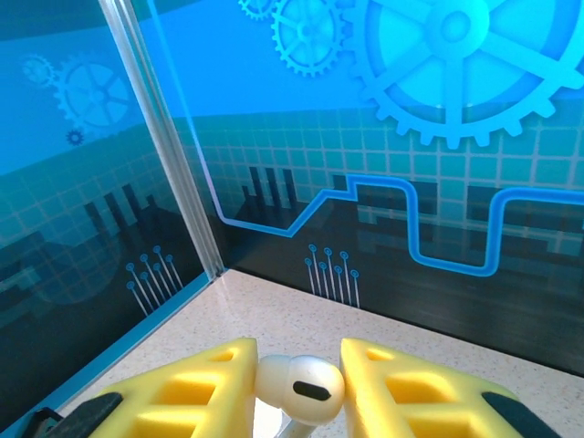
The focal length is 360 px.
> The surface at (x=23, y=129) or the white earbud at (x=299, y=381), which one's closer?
The white earbud at (x=299, y=381) is nearer the lens.
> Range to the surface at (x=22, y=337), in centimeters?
It's 65 cm away.
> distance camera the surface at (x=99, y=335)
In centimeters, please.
It's 77 cm away.
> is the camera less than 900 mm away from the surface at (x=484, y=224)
yep
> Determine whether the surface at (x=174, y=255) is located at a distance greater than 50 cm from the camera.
yep
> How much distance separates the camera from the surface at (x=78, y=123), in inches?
27 in, roughly.
